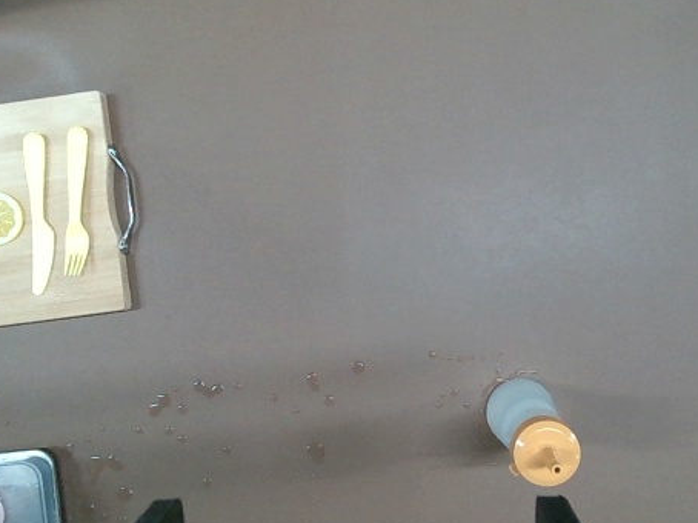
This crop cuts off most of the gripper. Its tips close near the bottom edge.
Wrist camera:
sideways move needed to align with the bottle @ (529,433)? Use centimeters. -> It's 11.3 centimeters right.
how far do I still have to push forward to be even with the bottle @ (529,433)
Use centimeters. -> Something like 29.3 centimeters.
